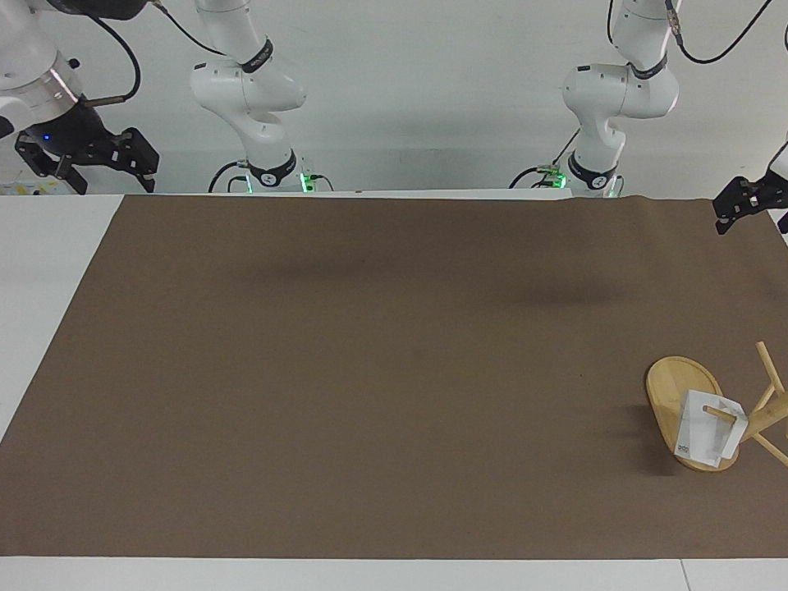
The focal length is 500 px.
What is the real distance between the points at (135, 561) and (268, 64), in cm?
93.8
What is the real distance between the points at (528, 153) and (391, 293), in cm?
109.6
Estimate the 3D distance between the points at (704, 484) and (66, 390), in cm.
114.8
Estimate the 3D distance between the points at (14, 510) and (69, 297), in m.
0.43
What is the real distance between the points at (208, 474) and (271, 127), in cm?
78.5
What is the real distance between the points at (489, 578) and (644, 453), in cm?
34.3
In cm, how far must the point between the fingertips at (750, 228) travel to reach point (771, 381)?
22.4
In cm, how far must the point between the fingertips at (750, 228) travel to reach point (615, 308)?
34.6
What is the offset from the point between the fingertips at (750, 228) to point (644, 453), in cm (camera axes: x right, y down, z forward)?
-9.9, 37.5, 13.5
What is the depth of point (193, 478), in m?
0.84
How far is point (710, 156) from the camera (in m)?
1.95
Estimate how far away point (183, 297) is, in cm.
106.0
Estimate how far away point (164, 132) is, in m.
1.77
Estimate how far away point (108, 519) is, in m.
0.81
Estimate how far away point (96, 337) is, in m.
1.00
